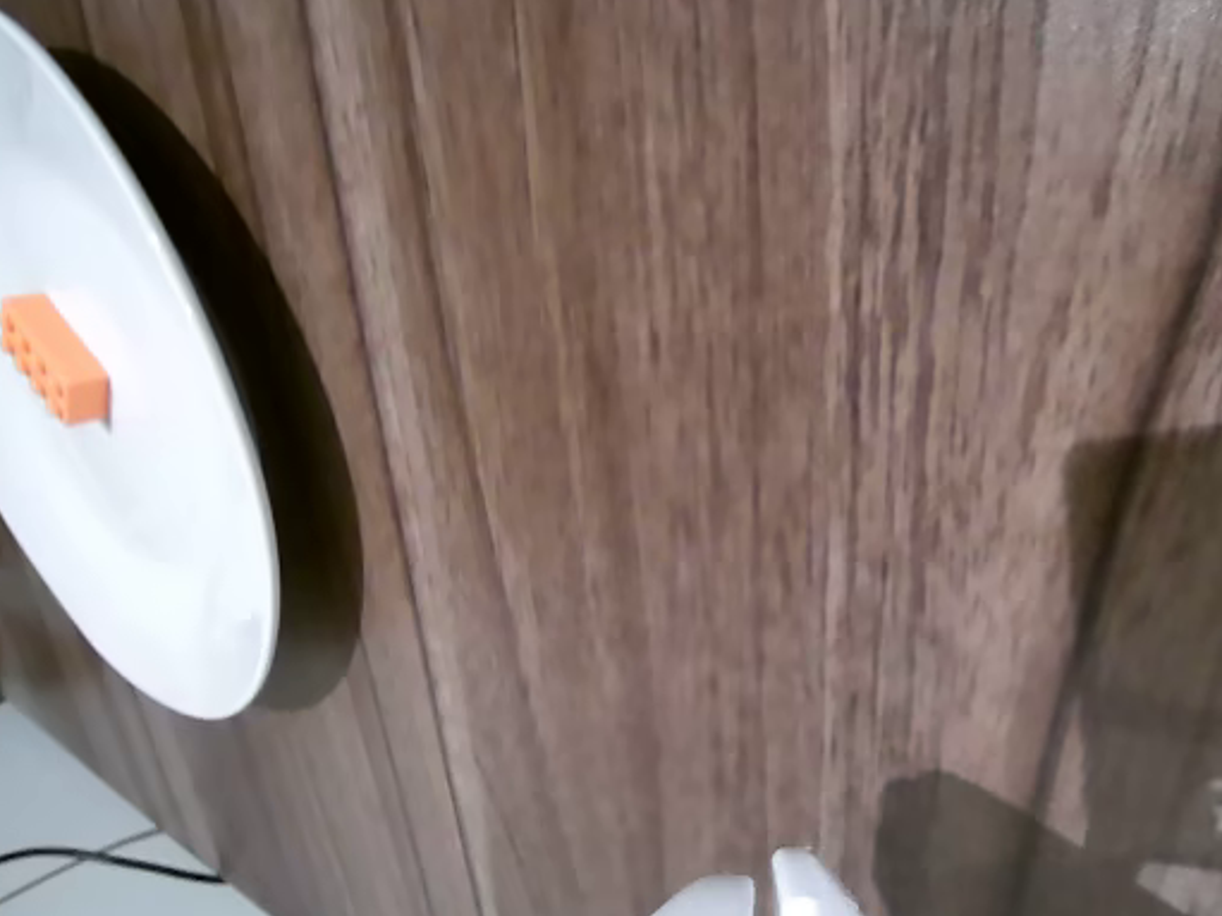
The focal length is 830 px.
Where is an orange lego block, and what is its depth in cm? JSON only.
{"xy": [63, 369], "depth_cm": 21.3}
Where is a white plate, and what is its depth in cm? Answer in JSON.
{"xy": [137, 513], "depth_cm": 23.7}
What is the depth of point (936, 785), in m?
0.127
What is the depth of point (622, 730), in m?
0.166
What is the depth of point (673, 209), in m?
0.117
